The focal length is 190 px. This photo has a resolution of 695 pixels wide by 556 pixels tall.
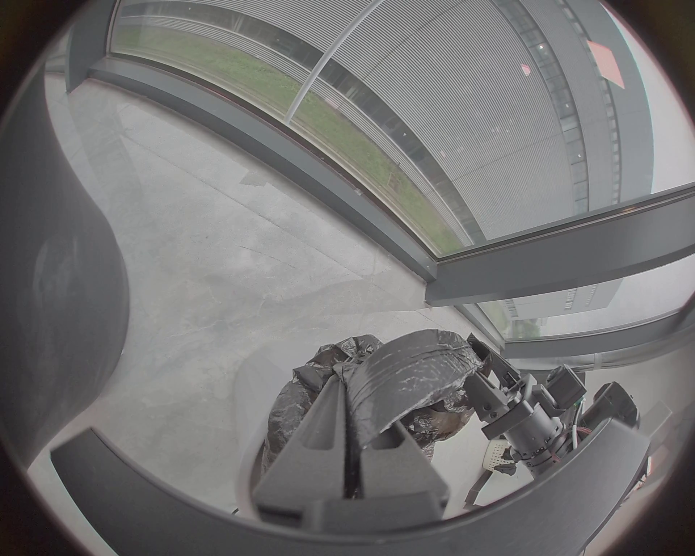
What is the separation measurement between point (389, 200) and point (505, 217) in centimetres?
33.7

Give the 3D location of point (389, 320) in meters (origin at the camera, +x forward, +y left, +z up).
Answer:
(0.511, -0.115, -0.114)

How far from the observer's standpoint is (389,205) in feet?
1.661

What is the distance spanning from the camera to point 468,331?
0.866m

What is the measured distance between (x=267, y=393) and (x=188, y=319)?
184mm

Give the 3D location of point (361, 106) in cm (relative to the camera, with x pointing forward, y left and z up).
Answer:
(28.9, -2.7, 34.3)

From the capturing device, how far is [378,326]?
483mm

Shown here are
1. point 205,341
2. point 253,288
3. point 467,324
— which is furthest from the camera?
point 467,324

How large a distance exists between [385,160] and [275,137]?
0.834ft

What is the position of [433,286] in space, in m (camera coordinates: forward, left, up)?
(0.630, -0.300, -0.022)

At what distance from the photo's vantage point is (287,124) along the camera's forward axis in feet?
1.119

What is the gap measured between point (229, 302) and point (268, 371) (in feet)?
0.461

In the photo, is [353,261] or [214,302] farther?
[353,261]

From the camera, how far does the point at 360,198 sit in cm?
45.8

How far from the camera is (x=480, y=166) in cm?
33.1

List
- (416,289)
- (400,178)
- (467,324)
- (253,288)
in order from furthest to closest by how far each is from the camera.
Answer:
1. (467,324)
2. (416,289)
3. (400,178)
4. (253,288)

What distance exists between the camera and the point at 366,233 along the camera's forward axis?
0.504 metres

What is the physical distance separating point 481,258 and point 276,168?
62.8 centimetres

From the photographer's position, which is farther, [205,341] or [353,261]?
[353,261]

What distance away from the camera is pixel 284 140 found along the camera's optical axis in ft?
1.135

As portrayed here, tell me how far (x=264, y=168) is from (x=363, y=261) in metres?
0.328

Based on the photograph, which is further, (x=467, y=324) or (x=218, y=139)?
(x=467, y=324)

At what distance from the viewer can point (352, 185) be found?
448 millimetres
